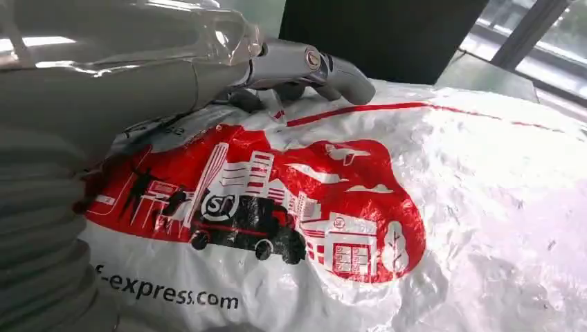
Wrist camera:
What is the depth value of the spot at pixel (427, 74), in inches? Maybe 9.3 in.
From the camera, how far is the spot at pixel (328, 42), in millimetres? Roughly 252 mm.
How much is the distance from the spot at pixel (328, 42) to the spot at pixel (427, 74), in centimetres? Close to 8.5 cm.
